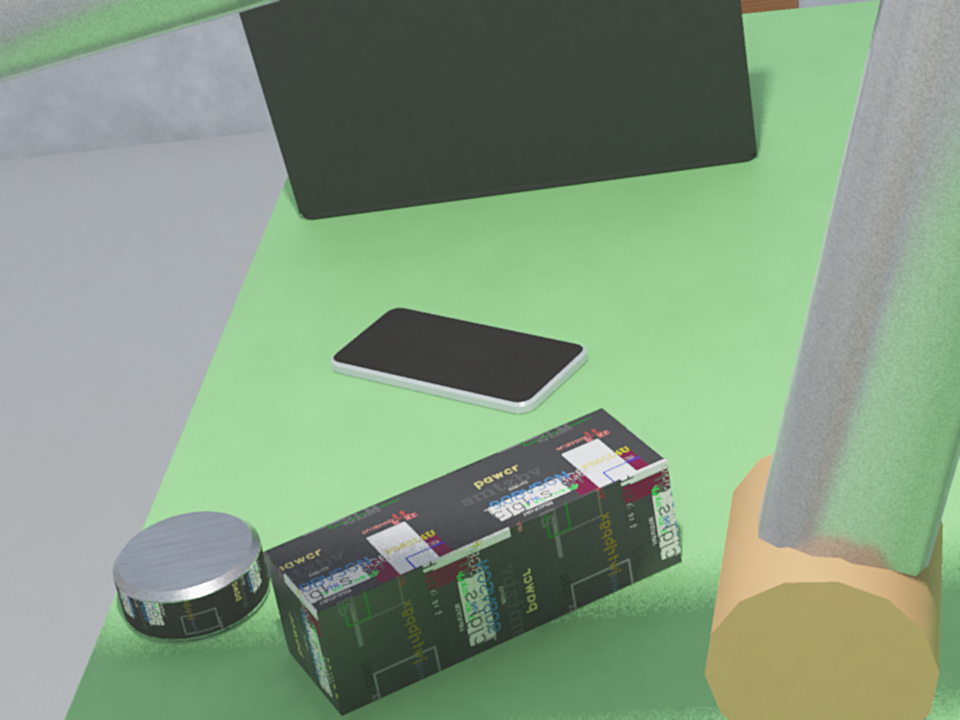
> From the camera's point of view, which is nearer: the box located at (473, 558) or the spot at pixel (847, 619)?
The spot at pixel (847, 619).
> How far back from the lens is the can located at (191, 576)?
1.34m.
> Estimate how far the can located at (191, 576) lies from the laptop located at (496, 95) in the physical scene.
0.50m.
